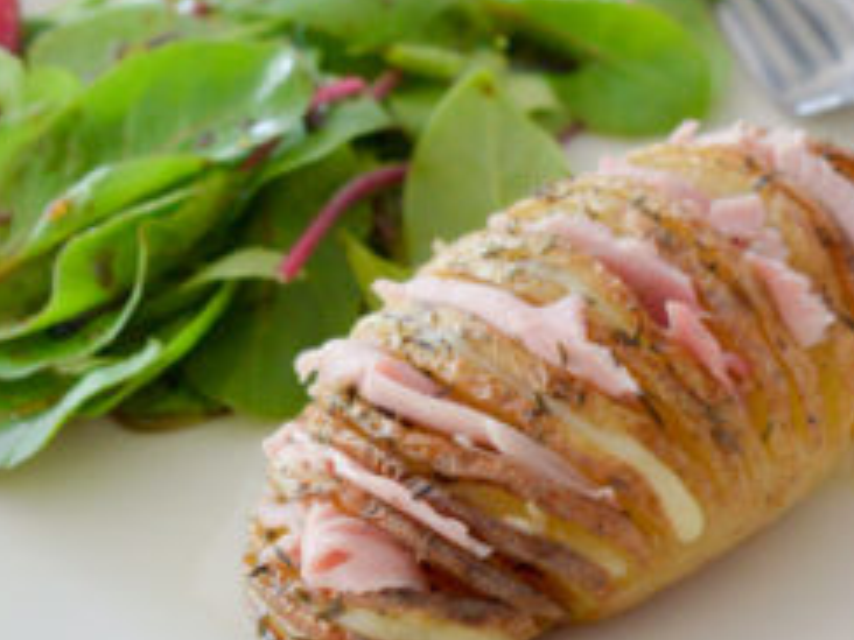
How far does the camera sit from the hasselback potato at <593, 400>? Use centimeters. A rough figure will do. Write numbers in words. Forty-six centimetres.
What depth does the camera see the fresh green leaf in background at <474, 162> at? Use centimeters. A rough figure will do. Write numbers in words. Fifty-five centimetres.
